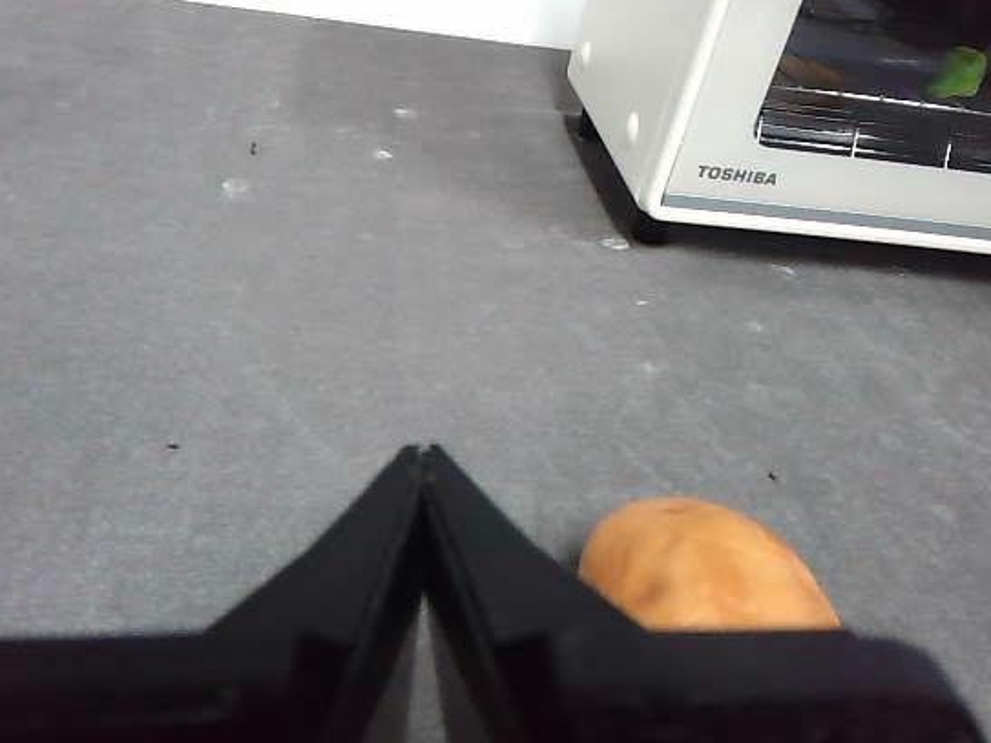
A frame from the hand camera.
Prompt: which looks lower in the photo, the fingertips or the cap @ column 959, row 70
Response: In the photo, the fingertips appear lower than the cap @ column 959, row 70.

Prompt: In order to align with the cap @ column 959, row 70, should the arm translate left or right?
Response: right

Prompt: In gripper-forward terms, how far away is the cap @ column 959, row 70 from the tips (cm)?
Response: It's 29.6 cm.

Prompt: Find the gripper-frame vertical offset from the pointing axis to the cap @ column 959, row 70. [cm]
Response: Just 3.8 cm up.

